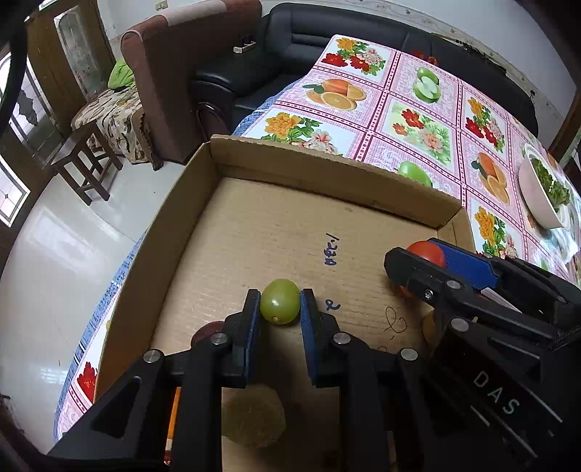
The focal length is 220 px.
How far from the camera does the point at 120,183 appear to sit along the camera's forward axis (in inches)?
49.44

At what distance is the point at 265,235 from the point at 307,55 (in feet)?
4.172

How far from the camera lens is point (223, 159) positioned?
0.157 meters

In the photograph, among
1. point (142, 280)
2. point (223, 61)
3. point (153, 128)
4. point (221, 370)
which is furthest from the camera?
point (153, 128)

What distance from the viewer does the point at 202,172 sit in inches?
5.92

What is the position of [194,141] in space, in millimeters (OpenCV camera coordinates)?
(-519, -589, 1202)

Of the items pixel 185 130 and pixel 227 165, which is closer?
pixel 227 165

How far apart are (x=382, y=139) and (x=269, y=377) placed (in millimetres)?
235

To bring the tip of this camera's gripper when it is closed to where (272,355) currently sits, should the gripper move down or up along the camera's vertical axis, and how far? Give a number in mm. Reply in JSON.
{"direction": "down", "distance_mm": 32}

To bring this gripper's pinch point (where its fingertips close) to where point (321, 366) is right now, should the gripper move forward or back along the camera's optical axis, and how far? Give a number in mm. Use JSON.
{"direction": "back", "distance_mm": 62}

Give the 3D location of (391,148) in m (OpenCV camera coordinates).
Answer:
(0.115, -0.092, 0.197)

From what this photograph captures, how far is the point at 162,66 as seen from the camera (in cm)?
70.0

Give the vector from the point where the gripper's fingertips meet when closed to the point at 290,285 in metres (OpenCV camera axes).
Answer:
(0.006, -0.009, -0.012)

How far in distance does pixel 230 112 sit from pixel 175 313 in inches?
42.31

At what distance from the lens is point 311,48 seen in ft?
2.957

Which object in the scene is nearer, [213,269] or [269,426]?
[269,426]

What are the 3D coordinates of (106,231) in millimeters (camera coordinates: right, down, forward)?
(-1073, -41, 1085)

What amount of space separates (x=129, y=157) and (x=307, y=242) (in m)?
1.684

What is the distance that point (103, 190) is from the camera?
1.141 meters

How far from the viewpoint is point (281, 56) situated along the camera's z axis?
37.99 inches

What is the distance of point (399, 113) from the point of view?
228mm

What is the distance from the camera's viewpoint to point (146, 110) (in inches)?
35.29

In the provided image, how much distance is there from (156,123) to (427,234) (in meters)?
1.309

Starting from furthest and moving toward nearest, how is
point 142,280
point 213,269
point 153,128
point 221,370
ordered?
point 153,128 → point 213,269 → point 142,280 → point 221,370

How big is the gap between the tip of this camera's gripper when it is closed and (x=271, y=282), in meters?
0.013

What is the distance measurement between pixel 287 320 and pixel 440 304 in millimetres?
76

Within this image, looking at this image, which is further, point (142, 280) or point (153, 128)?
point (153, 128)
